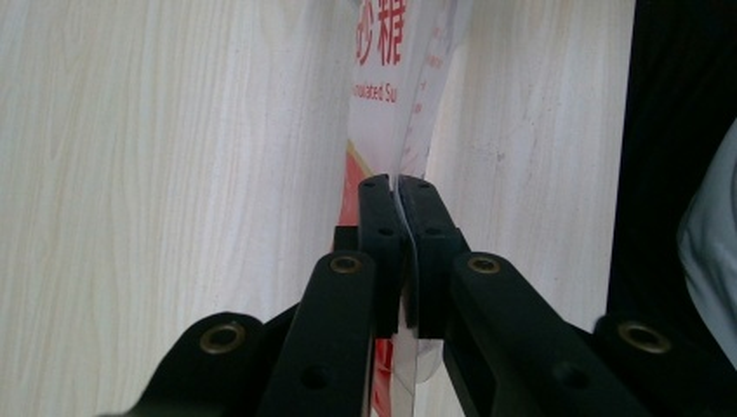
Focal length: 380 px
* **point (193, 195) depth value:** 0.288 metres
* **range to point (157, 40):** 0.302 metres
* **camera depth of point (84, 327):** 0.291 metres
